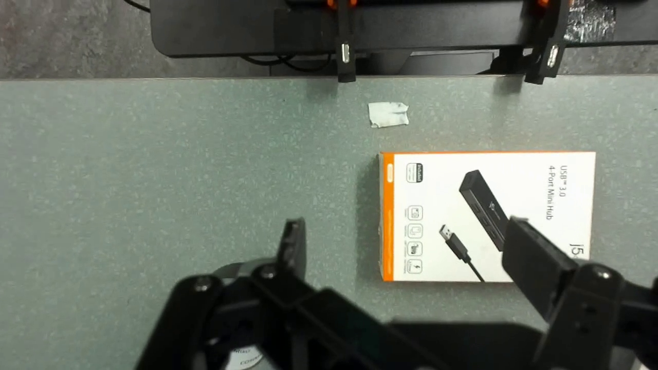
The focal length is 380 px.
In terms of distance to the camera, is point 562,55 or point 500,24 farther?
point 500,24

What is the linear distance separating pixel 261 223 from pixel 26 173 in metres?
0.275

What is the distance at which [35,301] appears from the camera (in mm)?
447

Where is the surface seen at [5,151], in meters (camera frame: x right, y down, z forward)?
(-0.369, -0.040, 0.429)

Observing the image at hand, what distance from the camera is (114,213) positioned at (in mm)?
430

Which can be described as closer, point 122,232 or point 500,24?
point 500,24

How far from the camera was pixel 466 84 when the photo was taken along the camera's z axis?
39.1 centimetres

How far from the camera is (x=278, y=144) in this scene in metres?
0.410

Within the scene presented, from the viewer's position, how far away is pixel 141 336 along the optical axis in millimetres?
444

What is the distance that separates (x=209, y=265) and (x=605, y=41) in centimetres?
47.4

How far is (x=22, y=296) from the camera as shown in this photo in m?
0.447

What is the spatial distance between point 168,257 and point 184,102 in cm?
17.6

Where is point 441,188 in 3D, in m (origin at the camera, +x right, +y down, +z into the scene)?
(0.105, 0.002, 0.360)

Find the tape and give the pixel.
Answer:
(245,357)

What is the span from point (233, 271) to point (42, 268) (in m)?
0.233

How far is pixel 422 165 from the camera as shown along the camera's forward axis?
0.359 metres

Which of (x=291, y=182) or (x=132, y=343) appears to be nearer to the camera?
(x=291, y=182)

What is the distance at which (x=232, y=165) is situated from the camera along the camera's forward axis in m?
0.415
